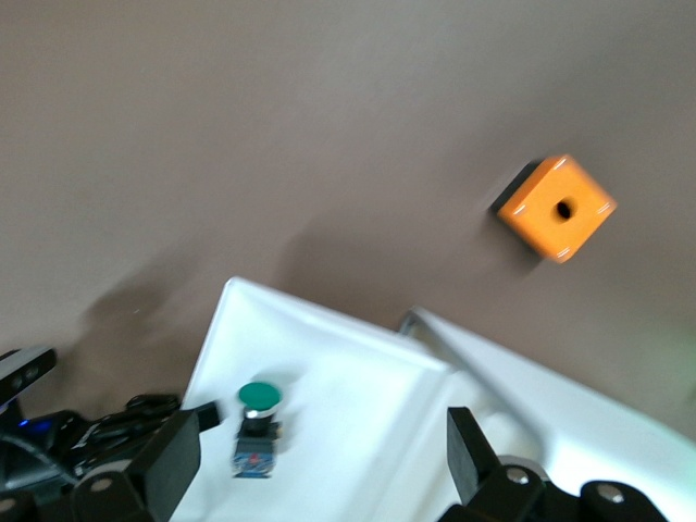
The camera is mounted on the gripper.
If the green button stays put, which way does the orange box seen at (555, 206) go to reach it, right or left?
[A] right
[B] left
[B]
Quick one: in the image, is the green button down or up from the orange box seen at (555, 206)?
[A] down
[B] up
[A]
